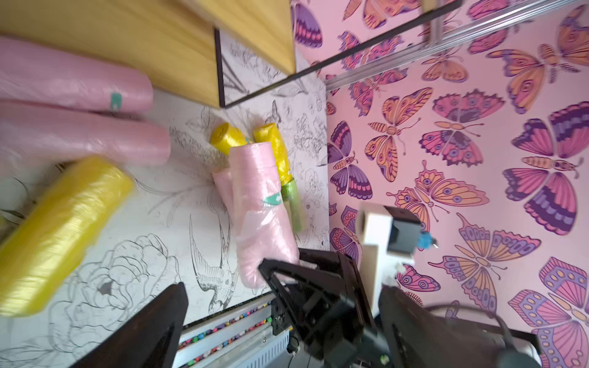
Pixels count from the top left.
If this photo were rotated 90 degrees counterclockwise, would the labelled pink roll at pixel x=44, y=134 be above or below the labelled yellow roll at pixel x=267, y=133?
below

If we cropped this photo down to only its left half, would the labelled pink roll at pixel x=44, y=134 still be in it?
yes

